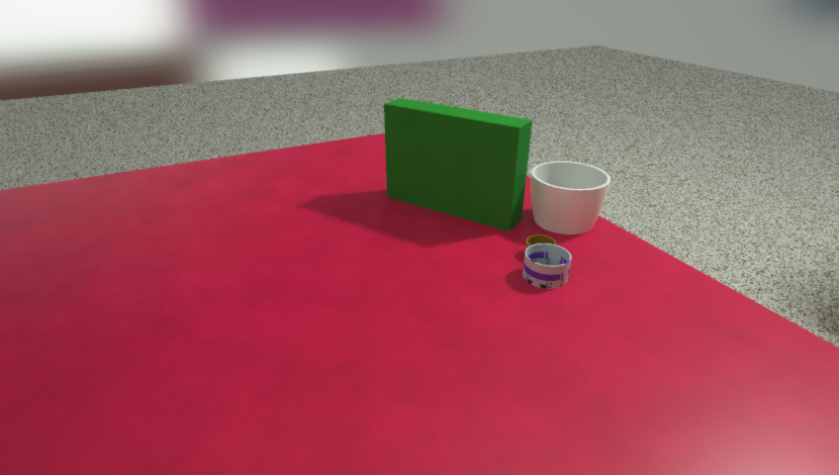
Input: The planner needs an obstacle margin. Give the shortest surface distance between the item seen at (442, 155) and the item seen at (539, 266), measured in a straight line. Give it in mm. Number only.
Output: 86
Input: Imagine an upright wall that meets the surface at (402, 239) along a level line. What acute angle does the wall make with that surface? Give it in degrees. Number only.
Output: 90
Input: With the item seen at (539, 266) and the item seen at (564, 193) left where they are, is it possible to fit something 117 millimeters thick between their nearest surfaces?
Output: No.
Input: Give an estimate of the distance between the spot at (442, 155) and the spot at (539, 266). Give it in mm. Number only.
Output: 223
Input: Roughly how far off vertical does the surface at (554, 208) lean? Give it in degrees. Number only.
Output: 9
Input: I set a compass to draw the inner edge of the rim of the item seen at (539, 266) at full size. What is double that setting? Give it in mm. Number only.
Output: 48
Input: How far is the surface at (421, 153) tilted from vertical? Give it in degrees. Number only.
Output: 0
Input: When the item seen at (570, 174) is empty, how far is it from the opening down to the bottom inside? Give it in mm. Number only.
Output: 63
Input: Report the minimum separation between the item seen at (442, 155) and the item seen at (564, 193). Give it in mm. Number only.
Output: 7
